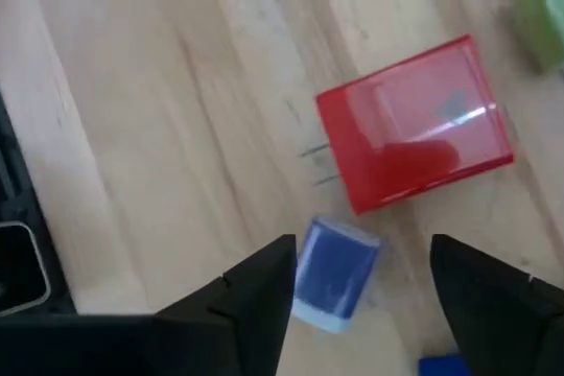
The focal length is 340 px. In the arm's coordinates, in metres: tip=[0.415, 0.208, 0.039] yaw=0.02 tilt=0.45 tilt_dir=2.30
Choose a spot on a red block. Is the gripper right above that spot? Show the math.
Red block: at (414, 120)
Spot straight below the gripper: (367, 243)
Error right in the picture ≈ 0.015 m
Error up in the picture ≈ 0.041 m
Picture right, in the arm's axes = (cos(yaw), sin(yaw)) = (cos(0.02), sin(0.02)) = (1.000, 0.020)
Picture up, in the arm's axes = (-sin(yaw), cos(yaw)) = (-0.020, 1.000)
Move = error right × picture right + error up × picture up = 0.015 × (1.000, 0.020) + 0.041 × (-0.020, 1.000) = (0.014, 0.041) m
Goal = tip + move = (0.415, 0.208) + (0.014, 0.041) = (0.429, 0.249) m
Distance to move = √(0.014² + 0.041²) = 0.043 m
Lined up (within 0.02 m)? 0.043 ≥ 0.02, so no
